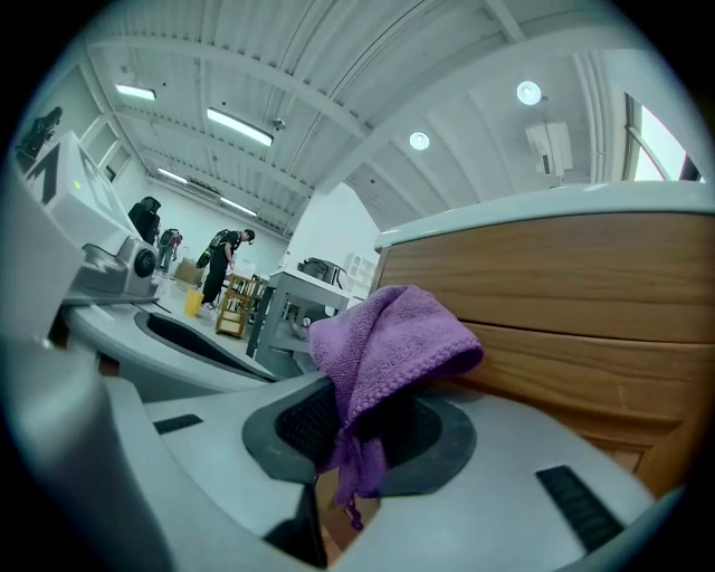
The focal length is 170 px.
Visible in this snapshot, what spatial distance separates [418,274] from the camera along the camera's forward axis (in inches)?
5.67

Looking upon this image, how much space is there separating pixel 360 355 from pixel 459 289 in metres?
0.082

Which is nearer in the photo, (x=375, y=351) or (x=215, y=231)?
(x=375, y=351)

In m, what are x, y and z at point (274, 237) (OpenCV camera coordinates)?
(-2.773, -1.623, 4.940)

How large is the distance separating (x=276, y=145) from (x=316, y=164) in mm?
807

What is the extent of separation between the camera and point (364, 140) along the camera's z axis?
1.713 metres

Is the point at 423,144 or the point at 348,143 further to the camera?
the point at 423,144

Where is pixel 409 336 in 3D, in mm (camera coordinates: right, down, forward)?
(25, 25, 83)

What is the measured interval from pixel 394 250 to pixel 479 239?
3.50 inches

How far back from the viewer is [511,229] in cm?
8.9

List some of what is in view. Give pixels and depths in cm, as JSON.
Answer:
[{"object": "cloth", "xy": [387, 341], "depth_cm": 8.7}]

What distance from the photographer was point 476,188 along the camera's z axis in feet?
14.201

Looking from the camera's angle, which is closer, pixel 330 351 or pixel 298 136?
pixel 330 351

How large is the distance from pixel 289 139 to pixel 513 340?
3410 mm

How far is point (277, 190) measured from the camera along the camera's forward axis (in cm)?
352.8

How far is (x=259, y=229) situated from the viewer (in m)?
4.619

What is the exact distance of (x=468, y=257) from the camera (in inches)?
4.36

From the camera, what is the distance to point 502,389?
0.068 metres
